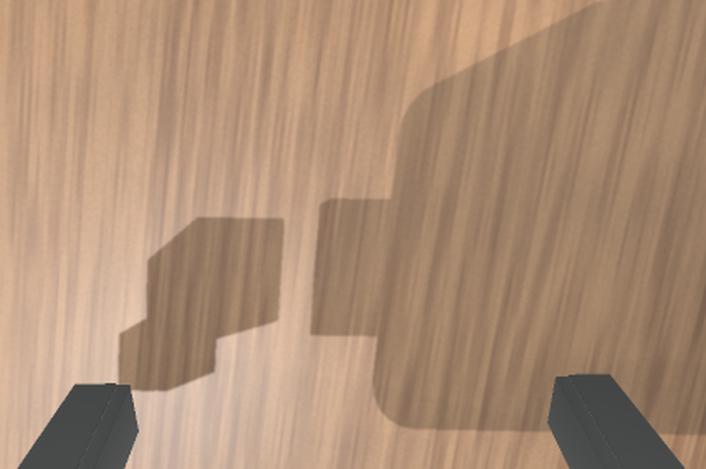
Where along the depth axis is the surface at [582, 354], counting from the camera?
1: 0.117 m
2: 0.321 m
3: 0.229 m
4: 0.163 m
Answer: 1
The surface at [457, 299] is to the right of the end effector, true?
1: No
2: Yes
Answer: 2
What's the along-axis gap between the gripper tips and the surface at [366, 192]?
Answer: 0.018 m
